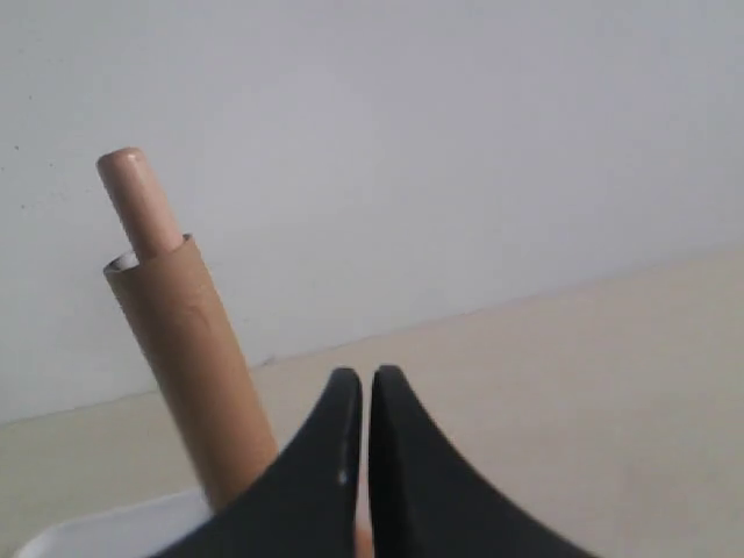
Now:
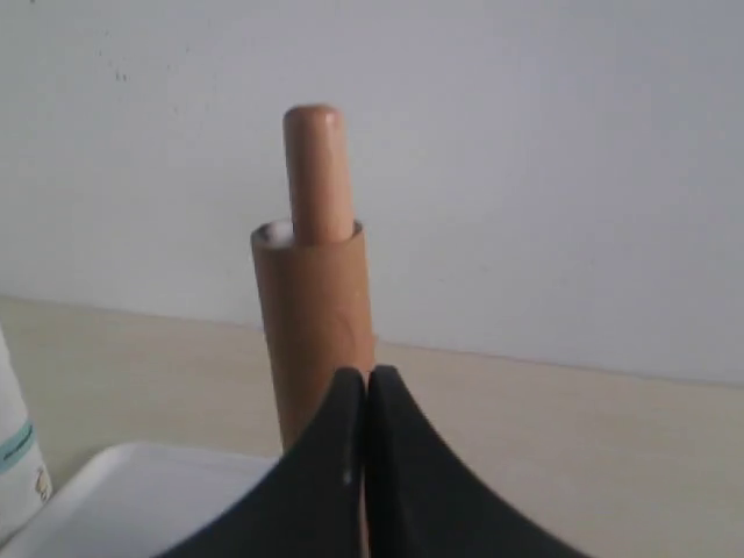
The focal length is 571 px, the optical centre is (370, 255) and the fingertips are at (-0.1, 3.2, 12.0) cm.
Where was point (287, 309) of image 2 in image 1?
[150, 314]
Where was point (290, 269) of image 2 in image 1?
[140, 281]
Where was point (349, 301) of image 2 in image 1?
[197, 294]
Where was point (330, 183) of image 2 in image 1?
[149, 205]
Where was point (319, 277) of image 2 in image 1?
[165, 281]
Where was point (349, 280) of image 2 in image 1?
[191, 277]
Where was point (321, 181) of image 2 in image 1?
[142, 206]
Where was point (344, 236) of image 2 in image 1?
[176, 245]
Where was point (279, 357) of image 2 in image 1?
[157, 360]
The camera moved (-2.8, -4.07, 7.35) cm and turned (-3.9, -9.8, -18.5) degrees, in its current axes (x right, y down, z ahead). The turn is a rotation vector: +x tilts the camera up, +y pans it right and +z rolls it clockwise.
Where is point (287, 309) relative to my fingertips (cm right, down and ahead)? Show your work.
In image 1: (150, 314)
Lens distortion: small
With the camera's turn undone = (150, 314) rotated by (3.9, 9.8, 18.5) degrees = (254, 220)
Disparity in y = 220 − 309 = -89 px
Pixels from centre = 220 − 255 = -35 px
Depth = (focal length × move down − pixels from centre × move ahead) ÷ disparity = (571 × (-4.07) − (-35) × 7.35) ÷ (-89) = (-2323.97 − (-257.25)) ÷ (-89) = -2066.72 ÷ (-89) = 23.2 cm
Right of the camera = (x − centre x) × depth ÷ focal length = (287 − 370) × 23.2 ÷ 571 = -3.4 cm
Down from the camera = (y − centre y) × depth ÷ focal length = (309 − 255) × 23.2 ÷ 571 = 2.2 cm
From the fingertips = (right, down, depth) − fingertips = (-3.4, 2.2, 23.2) − (-0.1, 3.2, 12.0) = (-3.3, -1.0, 11.2) cm
Is that point where the fingertips would close? no
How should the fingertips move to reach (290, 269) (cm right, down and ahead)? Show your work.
In image 1: (140, 281)
Lens distortion: small
With the camera's turn undone = (140, 281) rotated by (3.9, 9.8, 18.5) degrees = (255, 187)
Disparity in y = 187 − 269 = -82 px
Pixels from centre = 187 − 255 = -68 px
Depth = (focal length × move down − pixels from centre × move ahead) ÷ disparity = (571 × (-4.07) − (-68) × 7.35) ÷ (-82) = (-2323.97 − (-499.8)) ÷ (-82) = -1824.17 ÷ (-82) = 22.2 cm
Right of the camera = (x − centre x) × depth ÷ focal length = (290 − 370) × 22.2 ÷ 571 = -3.1 cm
Down from the camera = (y − centre y) × depth ÷ focal length = (269 − 255) × 22.2 ÷ 571 = 0.5 cm
From the fingertips = (right, down, depth) − fingertips = (-3.1, 0.5, 22.2) − (-0.1, 3.2, 12.0) = (-3.0, -2.7, 10.2) cm
Is that point where the fingertips would close? no
